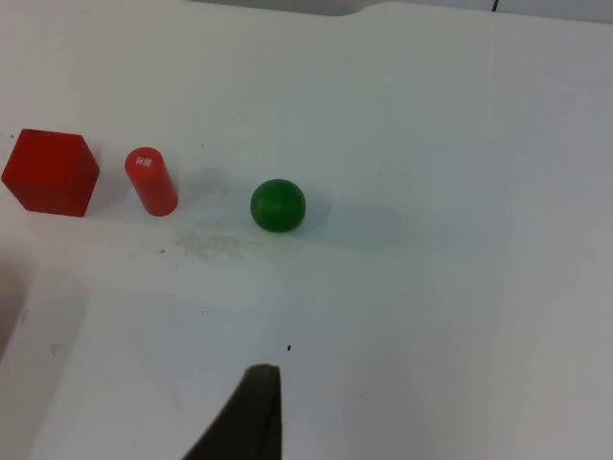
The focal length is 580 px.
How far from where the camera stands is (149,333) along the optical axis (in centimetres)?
44.4

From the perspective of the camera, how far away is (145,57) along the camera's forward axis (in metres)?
0.57

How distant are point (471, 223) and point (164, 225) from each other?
0.843 feet

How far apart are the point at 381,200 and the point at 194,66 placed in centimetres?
23.0

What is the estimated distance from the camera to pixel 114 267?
46.9 cm

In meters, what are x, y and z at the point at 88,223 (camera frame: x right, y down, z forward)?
(-0.180, -0.019, 0.488)

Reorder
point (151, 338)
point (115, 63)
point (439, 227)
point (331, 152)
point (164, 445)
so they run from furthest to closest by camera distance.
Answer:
point (115, 63), point (331, 152), point (439, 227), point (151, 338), point (164, 445)

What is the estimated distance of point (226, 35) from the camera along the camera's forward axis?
23.13 inches

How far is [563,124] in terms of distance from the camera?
0.54 meters

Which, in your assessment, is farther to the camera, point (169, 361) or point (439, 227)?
point (439, 227)

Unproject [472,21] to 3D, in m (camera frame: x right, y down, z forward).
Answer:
(0.170, -0.229, 0.598)

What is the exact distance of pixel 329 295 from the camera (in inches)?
18.05

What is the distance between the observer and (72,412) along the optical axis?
1.368 ft

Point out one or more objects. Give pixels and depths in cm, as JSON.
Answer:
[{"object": "ball", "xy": [279, 206], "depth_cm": 45.5}, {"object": "cube", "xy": [50, 172], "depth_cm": 45.1}]

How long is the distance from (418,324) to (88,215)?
284mm

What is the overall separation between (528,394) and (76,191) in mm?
378

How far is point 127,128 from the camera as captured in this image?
0.53 meters

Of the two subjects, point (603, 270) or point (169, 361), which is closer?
point (169, 361)
